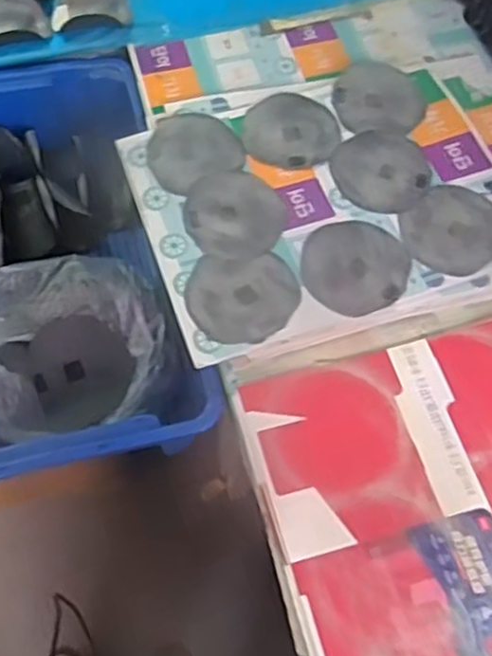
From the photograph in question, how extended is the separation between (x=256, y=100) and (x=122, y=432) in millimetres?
573

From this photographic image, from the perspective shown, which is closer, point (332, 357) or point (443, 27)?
point (332, 357)

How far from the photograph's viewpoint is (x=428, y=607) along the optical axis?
0.831m

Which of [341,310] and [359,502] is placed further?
[341,310]

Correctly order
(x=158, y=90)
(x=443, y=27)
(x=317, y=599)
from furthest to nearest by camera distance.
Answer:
(x=443, y=27) > (x=158, y=90) > (x=317, y=599)

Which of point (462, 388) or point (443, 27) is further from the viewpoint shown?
point (443, 27)

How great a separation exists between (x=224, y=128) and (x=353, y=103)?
0.735 feet

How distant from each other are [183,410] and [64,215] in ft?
1.309

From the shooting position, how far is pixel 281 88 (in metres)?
1.151

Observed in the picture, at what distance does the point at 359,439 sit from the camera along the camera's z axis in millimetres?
898

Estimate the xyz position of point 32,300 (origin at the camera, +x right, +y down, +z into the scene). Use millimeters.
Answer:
(-308, -43, 1010)

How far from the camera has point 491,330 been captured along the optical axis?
38.46 inches

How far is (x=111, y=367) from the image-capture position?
104.4 centimetres

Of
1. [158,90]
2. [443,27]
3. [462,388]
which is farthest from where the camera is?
[443,27]

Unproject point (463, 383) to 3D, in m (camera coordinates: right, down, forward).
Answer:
(0.278, 0.067, 0.942)

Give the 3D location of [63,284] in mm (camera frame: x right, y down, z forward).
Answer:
(-264, -65, 1016)

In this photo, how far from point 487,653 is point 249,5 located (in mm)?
1070

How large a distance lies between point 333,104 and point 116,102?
0.369m

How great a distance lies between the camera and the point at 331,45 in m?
1.239

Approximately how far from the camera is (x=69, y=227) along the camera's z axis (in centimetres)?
120.8

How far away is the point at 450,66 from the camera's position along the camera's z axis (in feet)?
4.042

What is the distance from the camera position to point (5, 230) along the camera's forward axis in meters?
1.145

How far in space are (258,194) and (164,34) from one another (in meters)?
0.387
